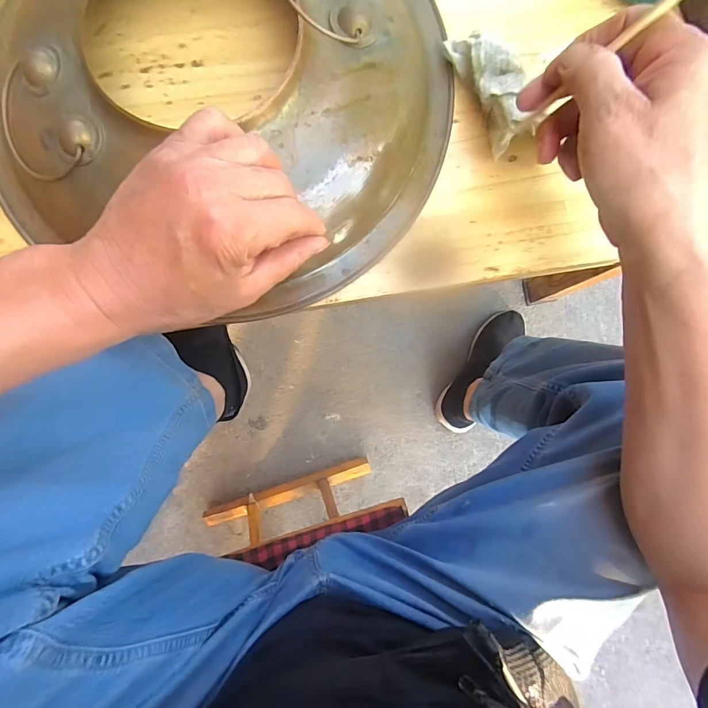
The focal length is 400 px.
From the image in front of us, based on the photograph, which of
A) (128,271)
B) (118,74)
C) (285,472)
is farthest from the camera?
(285,472)

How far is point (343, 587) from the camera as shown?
13.39 inches

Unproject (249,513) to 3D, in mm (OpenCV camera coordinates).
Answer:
(-183, 281, 709)

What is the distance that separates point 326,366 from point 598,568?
0.55 metres

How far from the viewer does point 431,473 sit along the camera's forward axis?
0.77 meters

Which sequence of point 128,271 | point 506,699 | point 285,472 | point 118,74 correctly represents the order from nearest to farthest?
point 128,271
point 506,699
point 118,74
point 285,472

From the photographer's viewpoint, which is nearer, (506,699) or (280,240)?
(280,240)

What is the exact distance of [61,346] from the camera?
0.624 ft

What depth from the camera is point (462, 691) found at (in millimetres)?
280

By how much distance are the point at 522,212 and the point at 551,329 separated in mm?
559

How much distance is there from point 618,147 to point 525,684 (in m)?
0.35

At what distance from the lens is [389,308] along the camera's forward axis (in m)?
0.79

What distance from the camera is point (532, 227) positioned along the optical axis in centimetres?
32.0

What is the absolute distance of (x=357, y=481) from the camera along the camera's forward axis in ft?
2.53

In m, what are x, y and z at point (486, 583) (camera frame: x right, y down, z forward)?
(0.111, 0.192, 0.337)

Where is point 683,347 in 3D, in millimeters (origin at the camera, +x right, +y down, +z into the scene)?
(185, -3, 226)

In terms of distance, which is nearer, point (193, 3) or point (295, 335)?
point (193, 3)

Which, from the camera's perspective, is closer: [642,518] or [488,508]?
[642,518]

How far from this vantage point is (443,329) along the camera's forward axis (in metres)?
0.80

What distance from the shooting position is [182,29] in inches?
12.89

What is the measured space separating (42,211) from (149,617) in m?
0.29

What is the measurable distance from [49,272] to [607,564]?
0.41 meters

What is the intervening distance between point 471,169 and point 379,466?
0.58m
